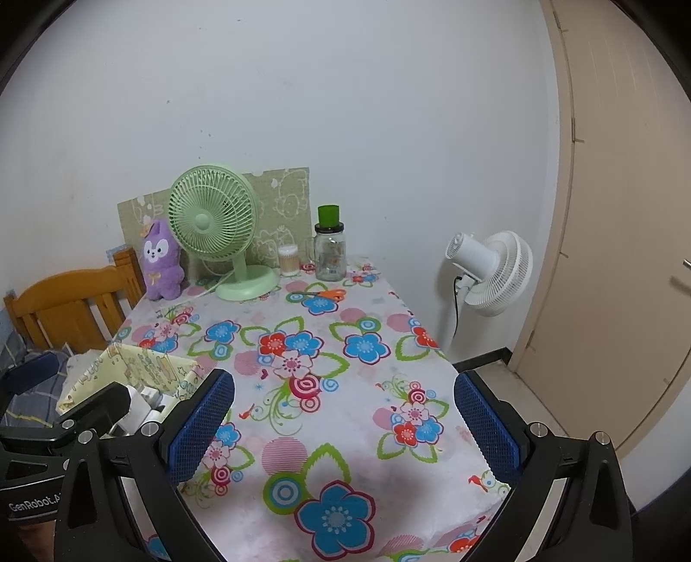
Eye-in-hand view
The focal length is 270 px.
Which sits in front relative to the camera, the point at x=315, y=128 or the point at x=509, y=147?
Answer:
The point at x=315, y=128
is the point at x=269, y=211 nearer to camera compared to the point at x=203, y=167
Reply YES or NO.
Answer:
NO
What's the depth of the point at x=221, y=247 in this frame?
Answer:
Around 50.3 centimeters
what is distance of the point at x=423, y=343 to the camera
Answer:
Around 45.5 centimeters
What distance separates the point at x=269, y=211 from the point at x=423, y=343?
Answer:
Around 52.4 centimeters
What's the spatial distance between the point at x=456, y=102 and the point at x=315, y=128?
Answer:
Around 46.7 centimeters
How far into the scene is the point at x=456, y=102, counting from the camera?
Answer:
Around 62.0 centimeters
